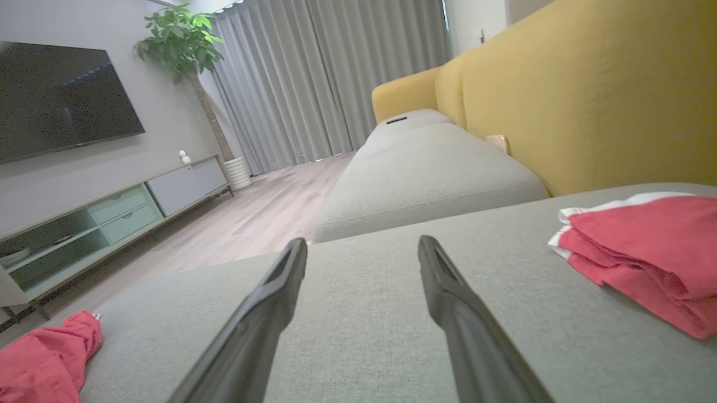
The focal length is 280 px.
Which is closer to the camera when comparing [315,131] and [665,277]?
[665,277]

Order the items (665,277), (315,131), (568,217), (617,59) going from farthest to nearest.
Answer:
(315,131), (617,59), (568,217), (665,277)

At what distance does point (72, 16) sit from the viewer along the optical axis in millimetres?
2070

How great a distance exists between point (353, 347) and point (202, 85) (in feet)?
13.653

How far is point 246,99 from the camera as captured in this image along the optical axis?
3.716m

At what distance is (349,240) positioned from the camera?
0.459 metres

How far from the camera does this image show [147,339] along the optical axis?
13.61 inches

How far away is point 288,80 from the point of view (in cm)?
354.6

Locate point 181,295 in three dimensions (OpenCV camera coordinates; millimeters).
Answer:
(-282, 115, 436)

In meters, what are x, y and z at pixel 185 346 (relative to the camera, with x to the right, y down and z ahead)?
(-0.195, 0.139, 0.307)

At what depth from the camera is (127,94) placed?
2.457m

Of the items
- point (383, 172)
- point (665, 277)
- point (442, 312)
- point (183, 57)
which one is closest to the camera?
point (442, 312)

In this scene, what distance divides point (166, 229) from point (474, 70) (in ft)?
9.204

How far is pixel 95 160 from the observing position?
2.136 meters

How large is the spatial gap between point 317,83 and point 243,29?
1102mm

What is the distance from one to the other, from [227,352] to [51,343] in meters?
0.459

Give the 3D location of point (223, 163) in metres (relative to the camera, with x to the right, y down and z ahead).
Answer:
(-1.493, -0.670, 3.045)

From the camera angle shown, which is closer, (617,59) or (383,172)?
(617,59)

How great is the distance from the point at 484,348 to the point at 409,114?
7.842 feet

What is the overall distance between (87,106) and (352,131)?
8.687 feet

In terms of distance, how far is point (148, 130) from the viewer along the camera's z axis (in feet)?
8.607

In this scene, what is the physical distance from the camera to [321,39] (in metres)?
3.291

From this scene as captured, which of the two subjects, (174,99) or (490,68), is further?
(174,99)
